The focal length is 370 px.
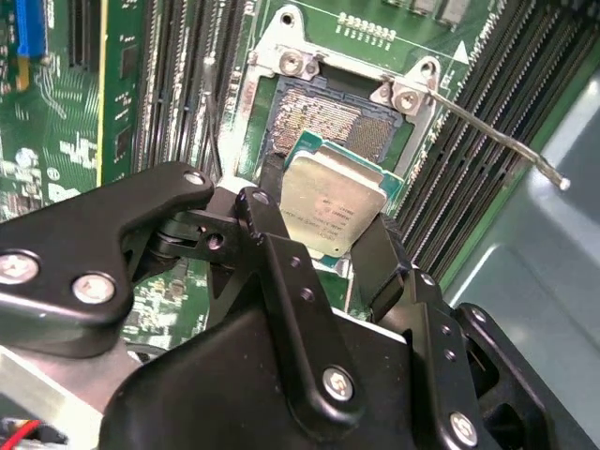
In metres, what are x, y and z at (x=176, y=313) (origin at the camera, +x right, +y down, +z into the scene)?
(-0.068, 0.051, 0.208)

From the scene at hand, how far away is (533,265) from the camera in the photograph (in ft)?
0.50

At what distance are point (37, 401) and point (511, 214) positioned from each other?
0.18m

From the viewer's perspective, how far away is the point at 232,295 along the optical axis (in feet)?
0.33

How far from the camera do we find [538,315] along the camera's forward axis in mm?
143

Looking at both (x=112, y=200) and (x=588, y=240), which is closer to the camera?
(x=112, y=200)

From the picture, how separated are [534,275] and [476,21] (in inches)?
3.97

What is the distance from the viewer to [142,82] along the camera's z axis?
13.8 cm

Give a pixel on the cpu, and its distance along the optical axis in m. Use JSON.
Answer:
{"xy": [334, 201], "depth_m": 0.149}

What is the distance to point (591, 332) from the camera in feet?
0.40

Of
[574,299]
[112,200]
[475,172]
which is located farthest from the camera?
[475,172]

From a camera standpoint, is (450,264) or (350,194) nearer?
(350,194)

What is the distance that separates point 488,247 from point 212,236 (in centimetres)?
13.7

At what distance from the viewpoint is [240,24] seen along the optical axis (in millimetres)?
132

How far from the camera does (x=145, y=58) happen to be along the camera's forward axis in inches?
5.30

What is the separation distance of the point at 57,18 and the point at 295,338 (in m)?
0.14

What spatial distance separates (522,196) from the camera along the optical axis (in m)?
0.17

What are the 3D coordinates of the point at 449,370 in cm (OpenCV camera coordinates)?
(3.4, 3.3, 8.2)
